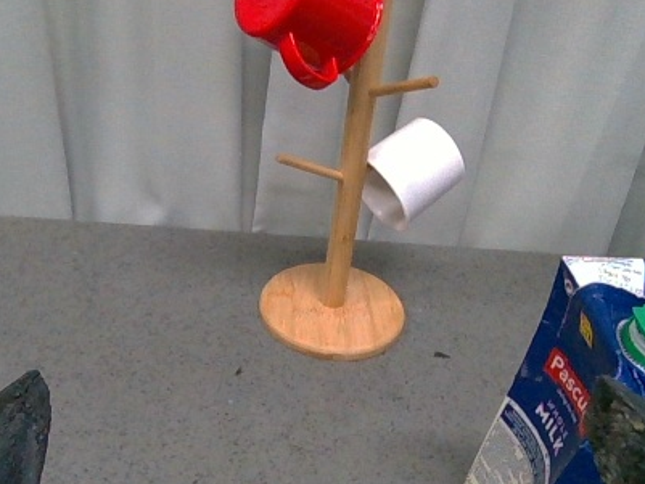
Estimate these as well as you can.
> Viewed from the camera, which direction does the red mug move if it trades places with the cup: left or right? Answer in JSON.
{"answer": "right"}
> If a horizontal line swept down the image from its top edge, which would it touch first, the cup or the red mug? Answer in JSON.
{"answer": "the red mug"}
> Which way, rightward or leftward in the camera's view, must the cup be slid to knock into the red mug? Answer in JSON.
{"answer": "leftward"}
